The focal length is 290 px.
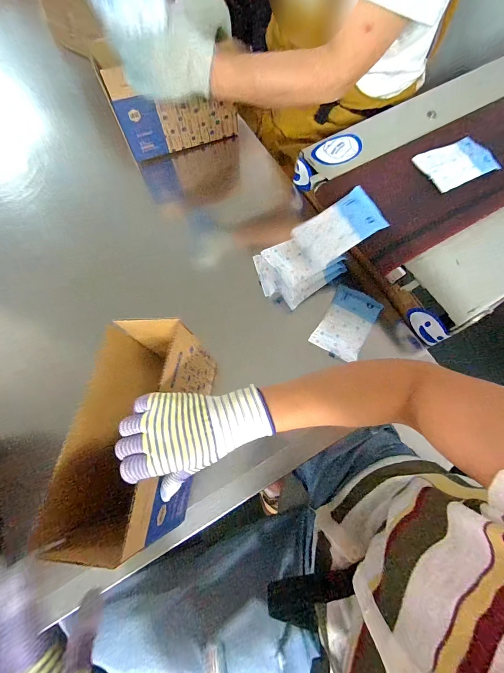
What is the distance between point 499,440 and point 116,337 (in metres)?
0.407

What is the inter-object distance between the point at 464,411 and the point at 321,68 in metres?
0.515

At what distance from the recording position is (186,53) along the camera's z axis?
15.98 inches

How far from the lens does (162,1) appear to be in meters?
0.373

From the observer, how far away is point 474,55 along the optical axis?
3.430 ft

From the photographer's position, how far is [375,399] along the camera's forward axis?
0.328 meters

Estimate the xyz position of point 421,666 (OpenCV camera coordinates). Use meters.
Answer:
(0.116, 0.225, 0.199)

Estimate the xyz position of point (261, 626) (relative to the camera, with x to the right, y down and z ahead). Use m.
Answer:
(0.014, 0.403, 0.405)

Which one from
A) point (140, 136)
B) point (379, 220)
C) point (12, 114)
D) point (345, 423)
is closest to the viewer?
point (345, 423)

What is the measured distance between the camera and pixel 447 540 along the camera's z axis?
23.0cm

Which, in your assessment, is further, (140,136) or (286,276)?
(140,136)

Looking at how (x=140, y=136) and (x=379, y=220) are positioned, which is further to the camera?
(x=140, y=136)

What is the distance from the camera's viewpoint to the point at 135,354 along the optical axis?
0.403 m

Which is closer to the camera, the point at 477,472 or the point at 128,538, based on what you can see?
the point at 477,472

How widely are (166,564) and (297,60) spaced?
796 millimetres

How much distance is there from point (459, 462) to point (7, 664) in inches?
14.56

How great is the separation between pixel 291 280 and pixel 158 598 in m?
0.515

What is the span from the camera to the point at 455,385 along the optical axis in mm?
280

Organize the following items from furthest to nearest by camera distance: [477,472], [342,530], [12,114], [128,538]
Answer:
[12,114] → [342,530] → [128,538] → [477,472]

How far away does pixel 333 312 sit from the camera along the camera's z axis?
519 millimetres

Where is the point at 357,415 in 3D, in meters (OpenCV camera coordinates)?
(0.121, 0.090, 0.334)

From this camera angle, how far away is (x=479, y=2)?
3.209 feet

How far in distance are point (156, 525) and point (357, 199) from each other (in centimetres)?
54.9
